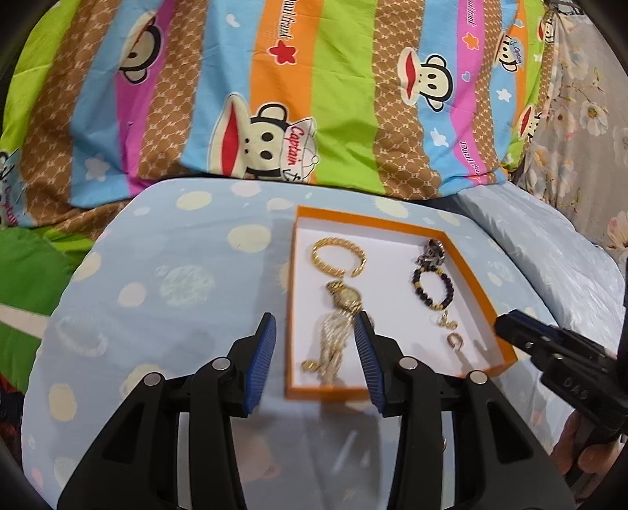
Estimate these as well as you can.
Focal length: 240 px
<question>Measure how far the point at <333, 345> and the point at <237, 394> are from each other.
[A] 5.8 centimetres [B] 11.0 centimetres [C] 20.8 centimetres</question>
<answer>B</answer>
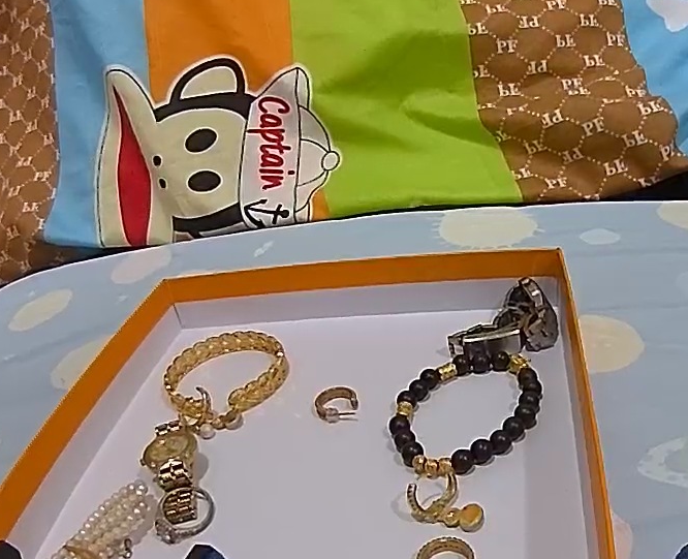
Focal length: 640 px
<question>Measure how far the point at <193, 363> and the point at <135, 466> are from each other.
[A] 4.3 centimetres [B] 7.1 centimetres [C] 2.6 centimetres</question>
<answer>B</answer>
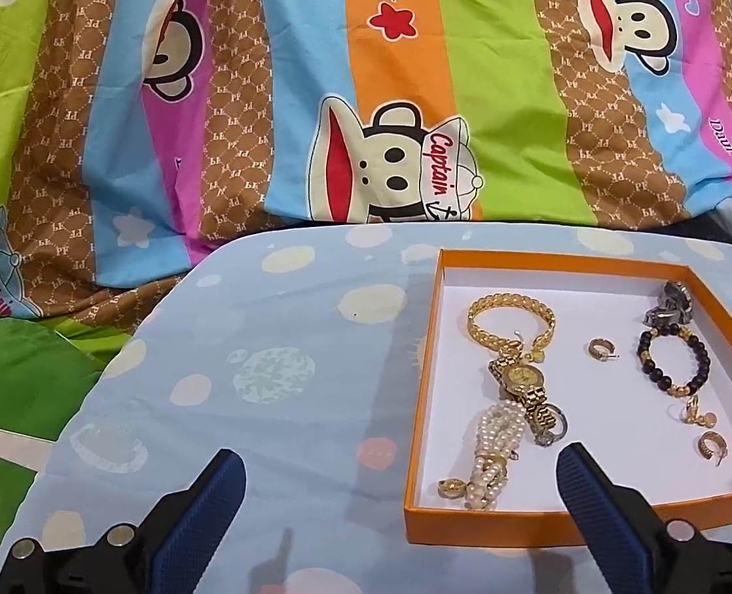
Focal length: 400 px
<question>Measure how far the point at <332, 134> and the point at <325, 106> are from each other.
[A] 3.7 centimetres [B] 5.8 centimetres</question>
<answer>A</answer>
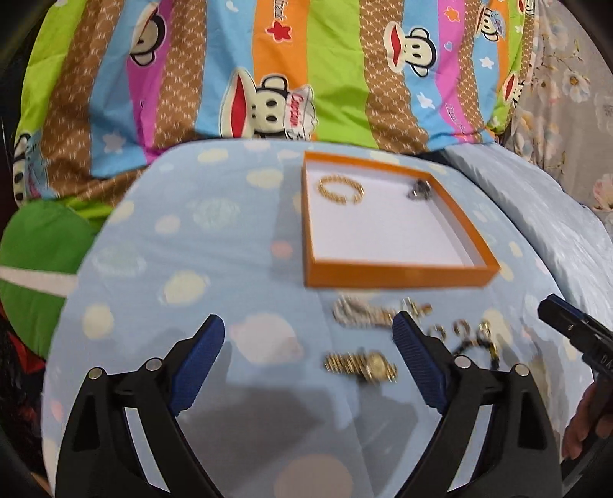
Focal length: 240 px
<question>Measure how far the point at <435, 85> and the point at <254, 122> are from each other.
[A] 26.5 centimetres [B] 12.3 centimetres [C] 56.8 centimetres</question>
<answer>C</answer>
